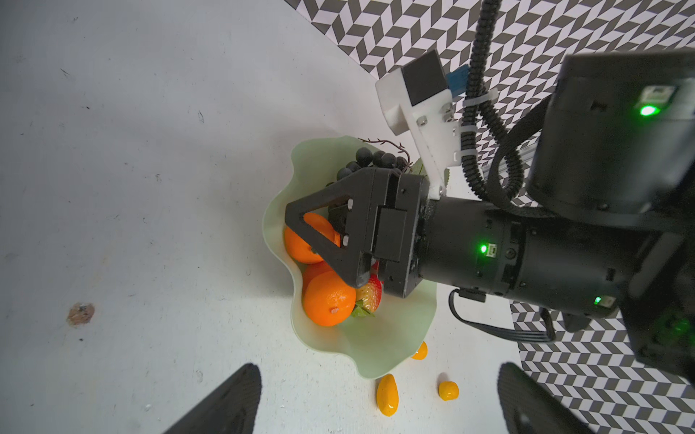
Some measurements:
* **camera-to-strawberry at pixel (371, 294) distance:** 26.1 centimetres.
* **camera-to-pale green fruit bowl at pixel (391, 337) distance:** 26.1 centimetres.
